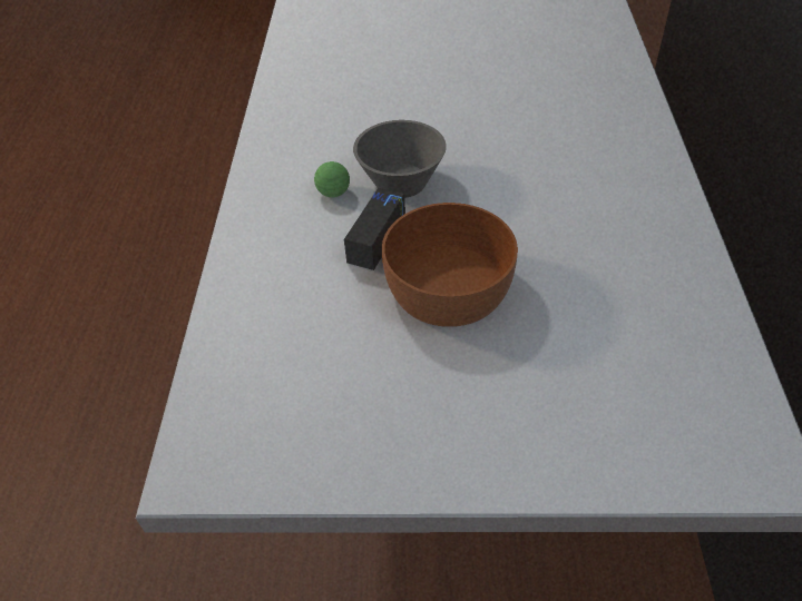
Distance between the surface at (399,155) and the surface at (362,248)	17.4cm
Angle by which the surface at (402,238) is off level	83 deg
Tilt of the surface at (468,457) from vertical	90 deg
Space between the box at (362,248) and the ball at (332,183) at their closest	4.3cm
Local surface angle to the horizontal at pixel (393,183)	65 deg
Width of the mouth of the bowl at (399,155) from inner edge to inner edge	9.4cm
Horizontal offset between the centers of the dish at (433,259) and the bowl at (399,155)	17.1cm
